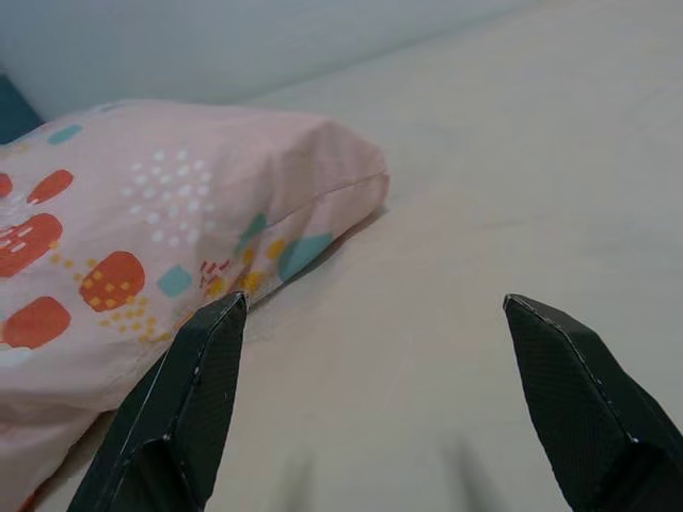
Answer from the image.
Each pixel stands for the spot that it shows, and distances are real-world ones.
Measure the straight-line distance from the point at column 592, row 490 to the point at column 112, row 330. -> roughly 243 mm
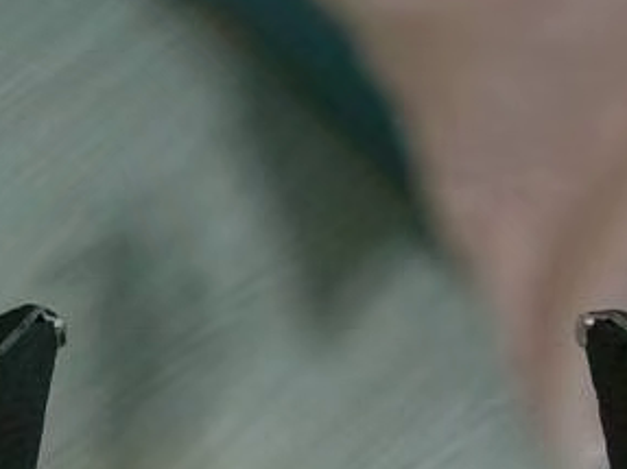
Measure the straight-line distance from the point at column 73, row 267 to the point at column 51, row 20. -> roughly 244 mm
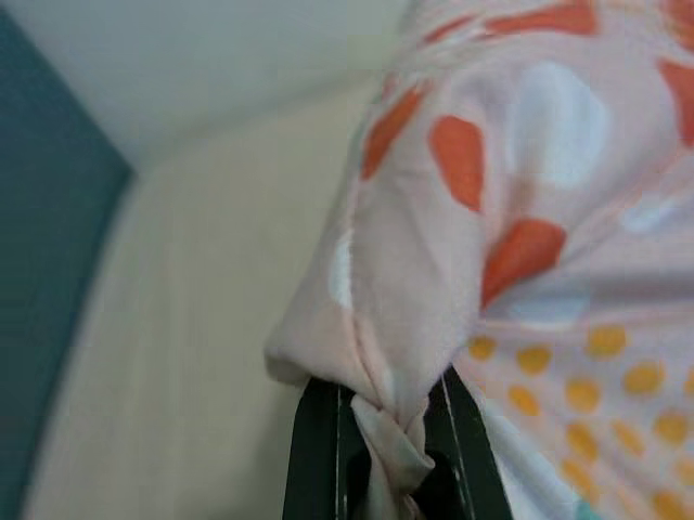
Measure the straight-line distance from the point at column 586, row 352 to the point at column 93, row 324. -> roughly 546 mm
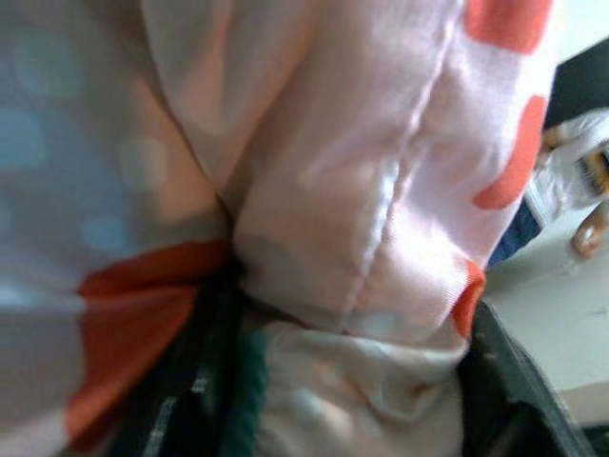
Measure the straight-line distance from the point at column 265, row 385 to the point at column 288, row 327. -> roughly 12 mm
